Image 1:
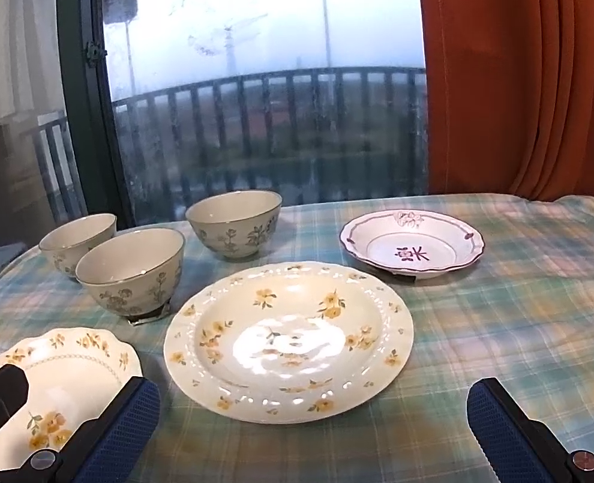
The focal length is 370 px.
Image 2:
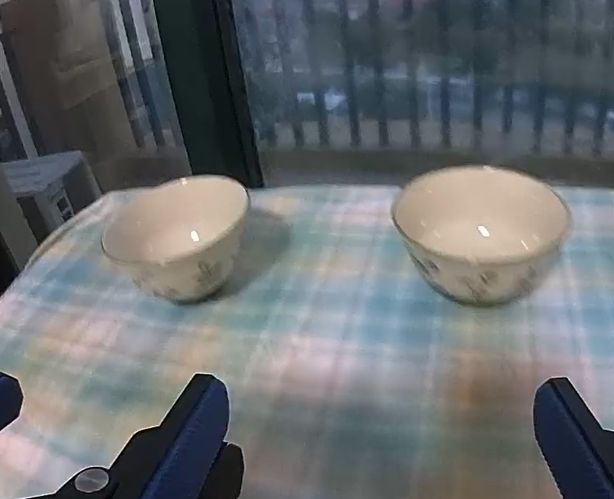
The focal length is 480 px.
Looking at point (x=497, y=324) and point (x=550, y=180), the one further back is point (x=550, y=180).
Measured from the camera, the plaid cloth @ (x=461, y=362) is 296 mm away.
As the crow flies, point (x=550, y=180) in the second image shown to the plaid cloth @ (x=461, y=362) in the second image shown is 445 mm.
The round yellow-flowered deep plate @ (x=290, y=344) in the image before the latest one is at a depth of 312 mm.
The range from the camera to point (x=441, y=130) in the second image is 631 mm.
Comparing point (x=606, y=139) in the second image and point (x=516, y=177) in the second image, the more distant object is point (x=606, y=139) in the second image.
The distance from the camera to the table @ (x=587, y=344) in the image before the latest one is 261 mm.
